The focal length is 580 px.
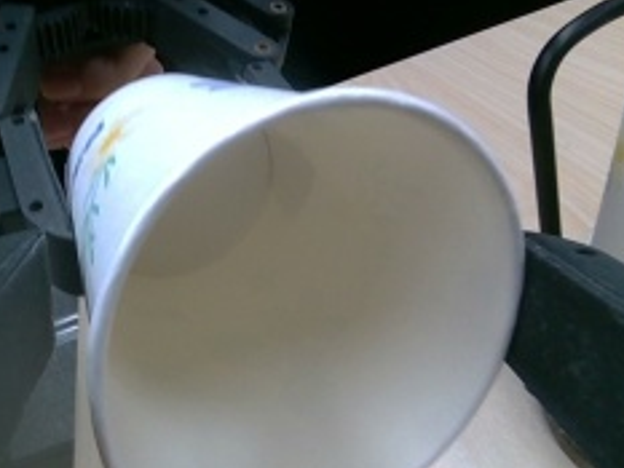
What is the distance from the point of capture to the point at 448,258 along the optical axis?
0.101 m

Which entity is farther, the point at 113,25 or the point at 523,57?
the point at 523,57

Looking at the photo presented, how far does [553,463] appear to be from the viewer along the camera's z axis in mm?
211

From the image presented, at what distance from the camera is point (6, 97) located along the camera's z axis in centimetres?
13.1

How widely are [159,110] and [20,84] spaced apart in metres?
0.069

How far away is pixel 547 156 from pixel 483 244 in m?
0.113

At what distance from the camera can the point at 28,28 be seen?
147 millimetres

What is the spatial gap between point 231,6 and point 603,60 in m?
0.340

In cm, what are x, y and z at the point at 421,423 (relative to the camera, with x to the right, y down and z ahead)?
(1.9, 3.3, 10.6)

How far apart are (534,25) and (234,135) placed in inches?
20.04

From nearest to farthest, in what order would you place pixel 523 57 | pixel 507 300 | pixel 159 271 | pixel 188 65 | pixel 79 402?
pixel 507 300, pixel 159 271, pixel 188 65, pixel 79 402, pixel 523 57

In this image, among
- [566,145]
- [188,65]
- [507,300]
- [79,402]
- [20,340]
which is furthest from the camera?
[566,145]

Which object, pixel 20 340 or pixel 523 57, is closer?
pixel 20 340

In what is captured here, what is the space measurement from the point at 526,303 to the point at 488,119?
1.087 ft

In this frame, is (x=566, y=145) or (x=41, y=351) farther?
(x=566, y=145)

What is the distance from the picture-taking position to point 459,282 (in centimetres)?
9.6

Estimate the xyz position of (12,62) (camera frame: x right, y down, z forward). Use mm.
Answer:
(-76, -44, 138)

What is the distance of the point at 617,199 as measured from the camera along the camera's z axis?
179mm

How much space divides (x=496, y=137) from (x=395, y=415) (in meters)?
0.306

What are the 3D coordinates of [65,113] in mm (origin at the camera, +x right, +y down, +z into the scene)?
(-87, -43, 194)

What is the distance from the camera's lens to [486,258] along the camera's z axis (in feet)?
0.303

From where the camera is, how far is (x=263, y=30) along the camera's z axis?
0.174 m

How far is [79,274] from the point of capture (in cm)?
11.6
